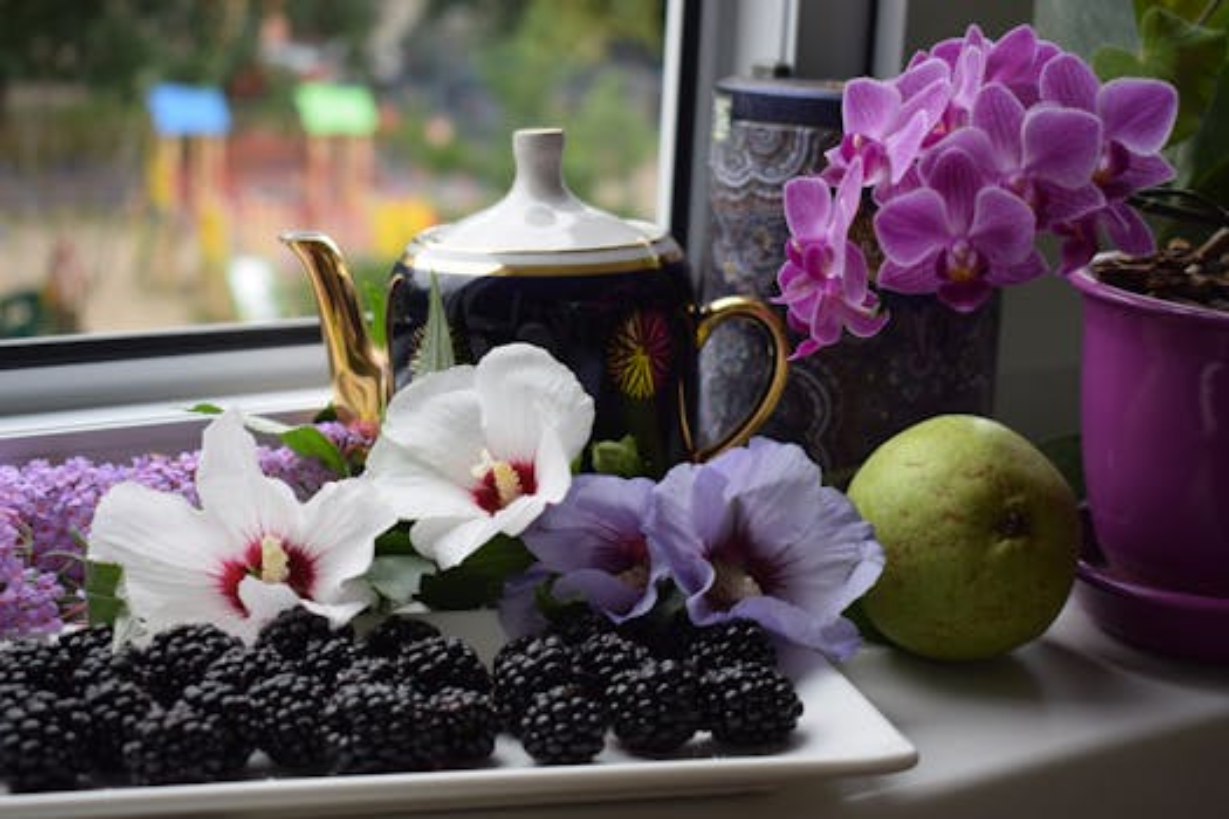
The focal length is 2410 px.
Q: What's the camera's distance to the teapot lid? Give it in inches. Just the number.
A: 33.7
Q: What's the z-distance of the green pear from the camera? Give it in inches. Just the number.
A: 31.3
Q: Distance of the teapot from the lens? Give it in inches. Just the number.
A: 32.8
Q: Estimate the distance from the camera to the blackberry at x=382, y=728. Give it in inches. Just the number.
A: 27.6
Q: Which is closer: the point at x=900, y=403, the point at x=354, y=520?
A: point at x=354, y=520
